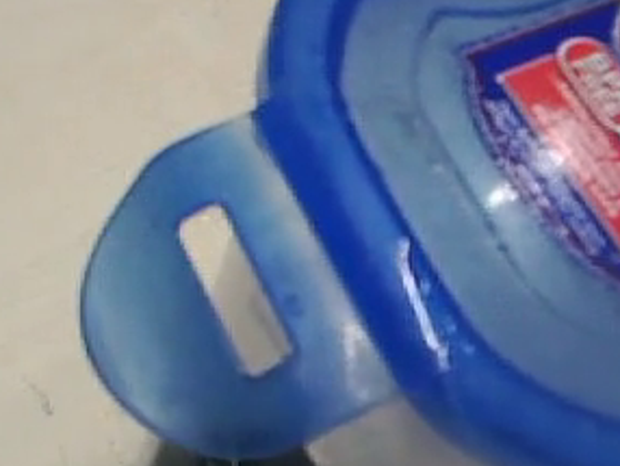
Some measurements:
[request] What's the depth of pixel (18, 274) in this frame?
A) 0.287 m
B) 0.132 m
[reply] A) 0.287 m
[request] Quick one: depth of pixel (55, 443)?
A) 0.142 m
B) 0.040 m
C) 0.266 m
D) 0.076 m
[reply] C) 0.266 m
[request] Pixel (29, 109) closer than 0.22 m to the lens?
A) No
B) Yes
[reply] A) No
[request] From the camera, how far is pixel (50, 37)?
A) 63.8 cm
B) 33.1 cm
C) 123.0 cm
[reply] B) 33.1 cm
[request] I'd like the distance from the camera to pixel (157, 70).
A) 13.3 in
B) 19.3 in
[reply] A) 13.3 in
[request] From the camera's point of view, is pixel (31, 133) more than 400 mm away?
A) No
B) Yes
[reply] A) No
